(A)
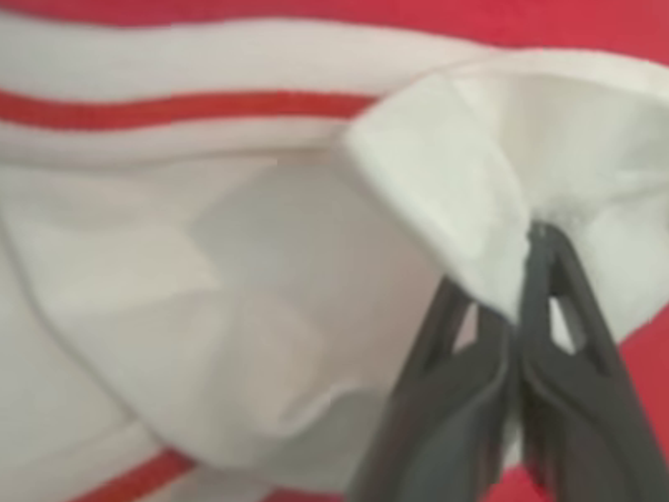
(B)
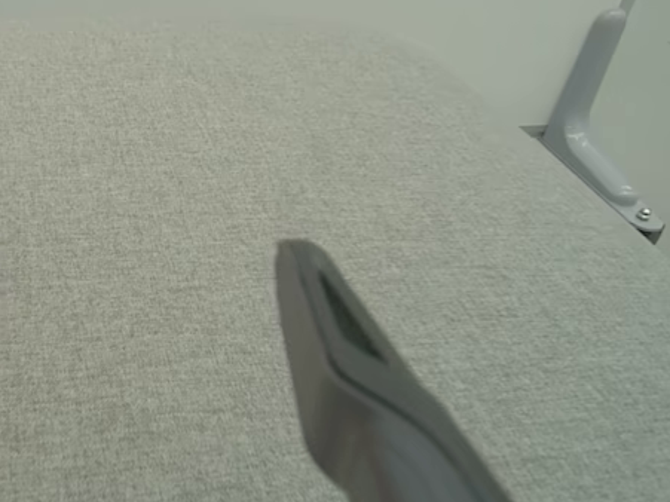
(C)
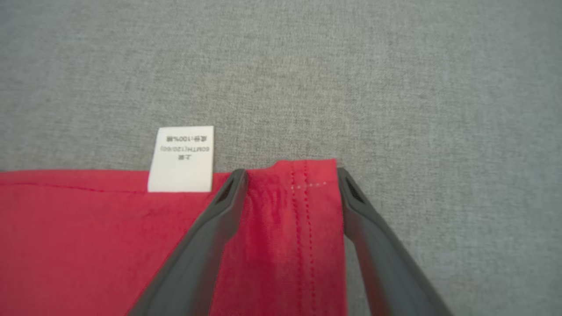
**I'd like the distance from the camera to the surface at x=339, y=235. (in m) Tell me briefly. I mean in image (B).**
0.303 meters.

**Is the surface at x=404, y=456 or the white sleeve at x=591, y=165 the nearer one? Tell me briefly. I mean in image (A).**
The surface at x=404, y=456, I think.

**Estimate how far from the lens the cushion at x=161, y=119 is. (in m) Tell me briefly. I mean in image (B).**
About 0.338 meters.

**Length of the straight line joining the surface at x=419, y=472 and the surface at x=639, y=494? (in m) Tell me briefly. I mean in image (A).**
Best guess: 0.018 meters.

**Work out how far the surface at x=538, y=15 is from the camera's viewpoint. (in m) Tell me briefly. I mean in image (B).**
Looks like 0.969 meters.

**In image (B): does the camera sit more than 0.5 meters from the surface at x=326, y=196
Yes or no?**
No

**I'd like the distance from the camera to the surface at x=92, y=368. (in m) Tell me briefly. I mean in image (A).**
Its depth is about 0.102 meters.

